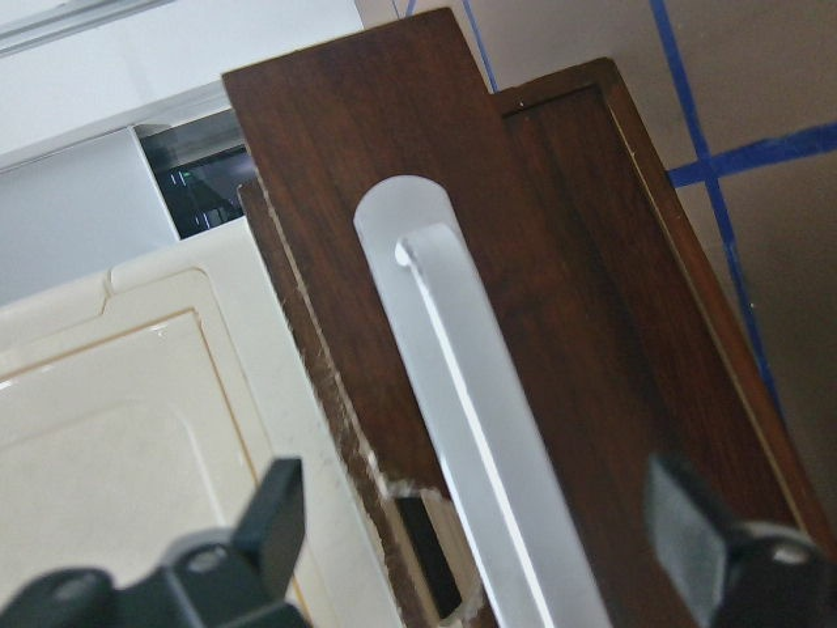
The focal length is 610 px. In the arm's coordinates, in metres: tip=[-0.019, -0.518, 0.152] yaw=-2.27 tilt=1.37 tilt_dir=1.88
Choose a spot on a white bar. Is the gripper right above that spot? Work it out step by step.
White bar: at (525, 542)
Going straight down, the gripper lands at: (477, 458)
Gap right in the image ≈ 0.023 m
Gap up in the image ≈ 0.005 m (as if seen from straight overhead; perspective puts the point's pixel below the landing spot)
Image right, in the arm's axes = (cos(yaw), sin(yaw)) = (cos(-2.27), sin(-2.27)) = (-0.644, -0.765)
Image up, in the arm's axes = (-sin(yaw), cos(yaw)) = (0.765, -0.644)
Move = gap right * image right + gap up * image up = 0.023 * (-0.644, -0.765) + 0.005 * (0.765, -0.644) = (-0.011, -0.021) m
New position = tip + move = (-0.019, -0.518) + (-0.011, -0.021) = (-0.030, -0.539) m
Distance to move = sqrt((-0.011)^2 + (-0.021)^2) = 0.024 m
Lined up (within 0.02 m)? 0.024 >= 0.02, so no
